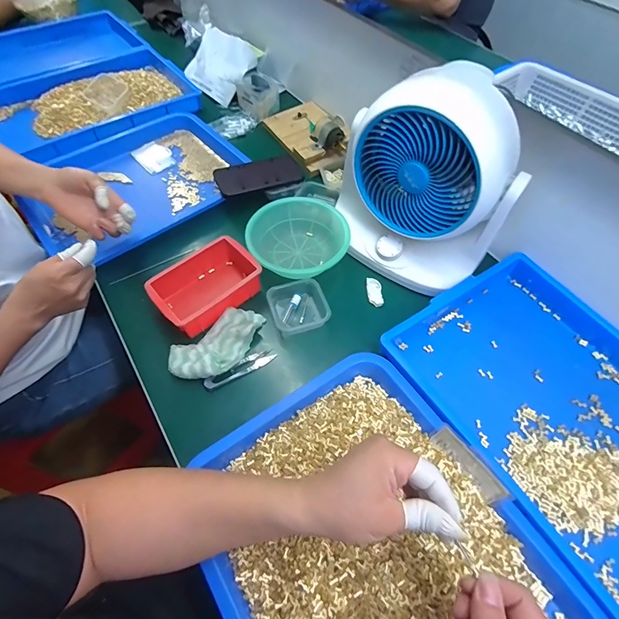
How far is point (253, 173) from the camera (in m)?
0.665
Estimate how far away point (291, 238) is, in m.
0.569
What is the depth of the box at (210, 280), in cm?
55.2
